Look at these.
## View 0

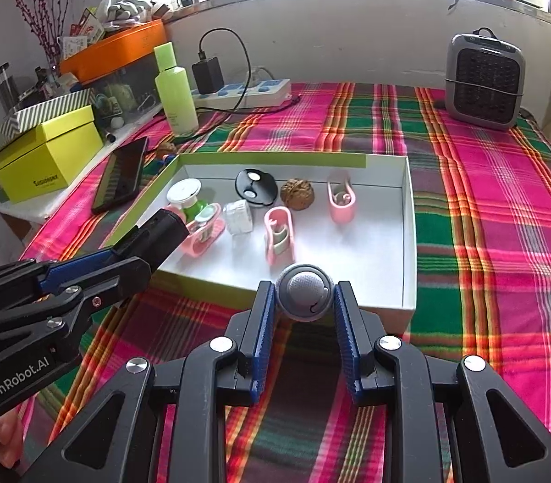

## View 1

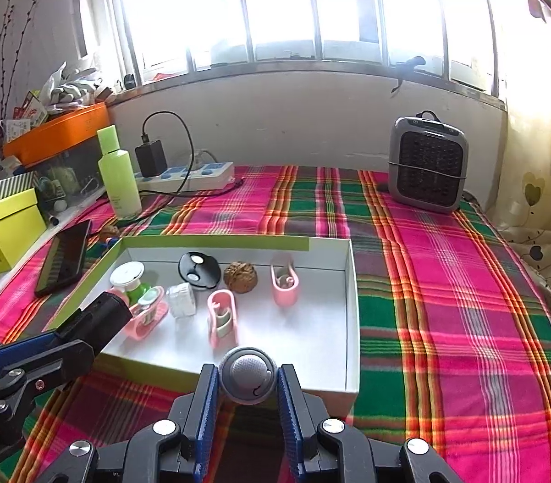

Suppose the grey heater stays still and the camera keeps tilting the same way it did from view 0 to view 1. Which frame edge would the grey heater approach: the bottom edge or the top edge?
the bottom edge
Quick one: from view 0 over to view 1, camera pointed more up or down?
up
